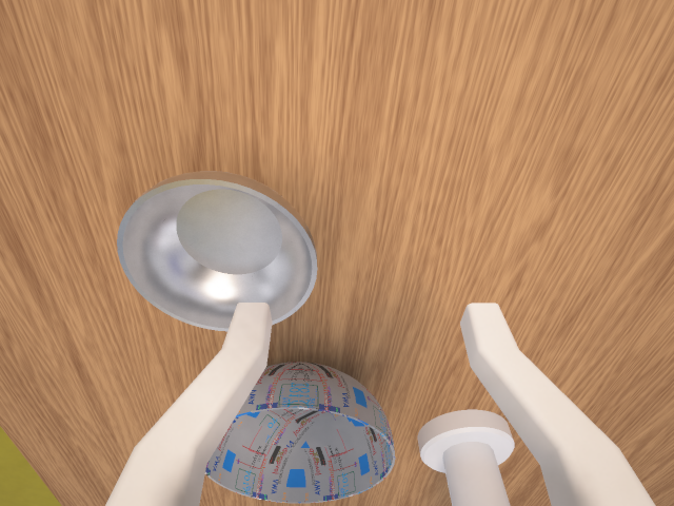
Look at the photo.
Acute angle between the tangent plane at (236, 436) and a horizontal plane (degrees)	57
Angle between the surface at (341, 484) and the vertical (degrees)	4
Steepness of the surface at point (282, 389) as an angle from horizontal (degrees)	84
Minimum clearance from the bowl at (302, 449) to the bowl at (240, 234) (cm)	4.9
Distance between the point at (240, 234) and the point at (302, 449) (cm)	23.9
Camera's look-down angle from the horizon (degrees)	52
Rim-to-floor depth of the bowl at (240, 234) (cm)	3.0
